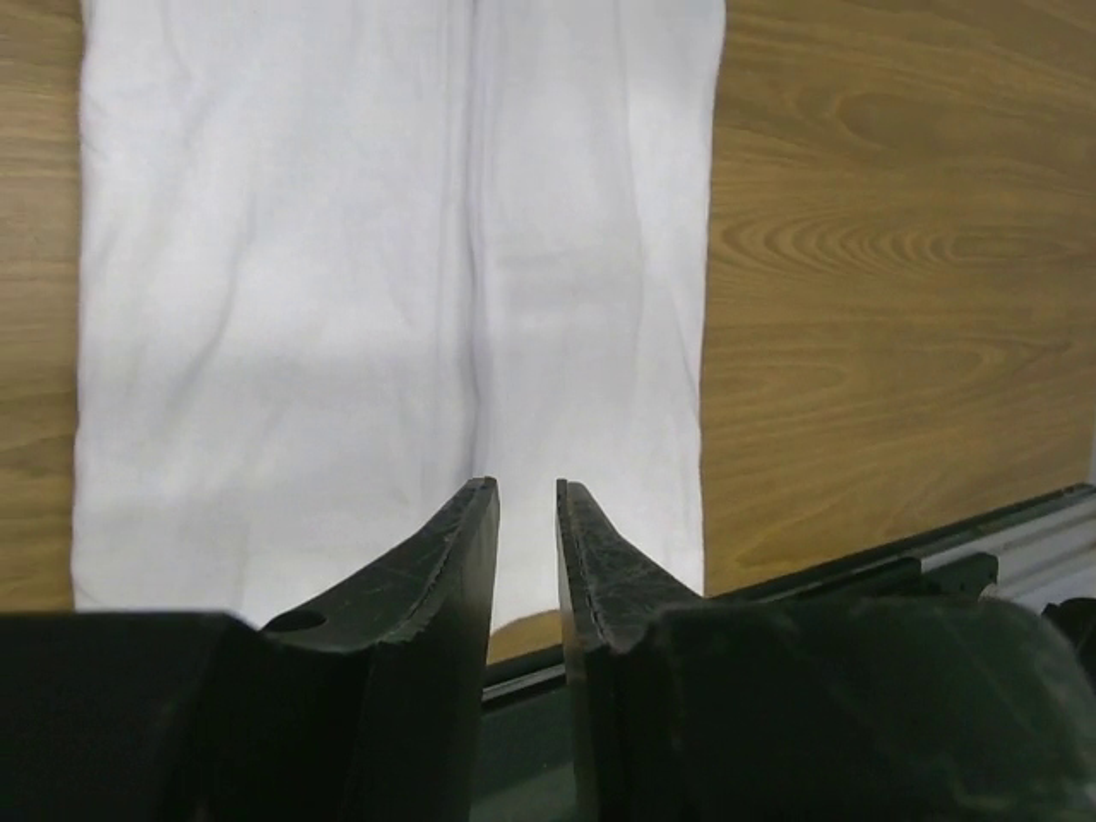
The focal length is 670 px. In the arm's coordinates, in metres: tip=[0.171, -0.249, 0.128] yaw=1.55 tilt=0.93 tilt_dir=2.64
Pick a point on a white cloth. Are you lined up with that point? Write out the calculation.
White cloth: at (355, 307)
Where the gripper would land, going straight down: (370, 439)
Gap right in the picture ≈ -0.004 m
Gap up in the picture ≈ 0.049 m
Picture right, in the arm's axes = (cos(yaw), sin(yaw)) = (cos(1.55), sin(1.55)) = (0.021, 1.000)
Picture up, in the arm's axes = (-sin(yaw), cos(yaw)) = (-1.000, 0.021)
Move = gap right · picture right + gap up · picture up = -0.004 · (0.021, 1.000) + 0.049 · (-1.000, 0.021) = (-0.049, -0.003) m
Target = tip + move = (0.171, -0.249) + (-0.049, -0.003) = (0.122, -0.252) m
Length of the move = √((-0.049)² + (-0.003)²) = 0.049 m
Lined up (within 0.02 m)? 0.049 ≥ 0.02, so no
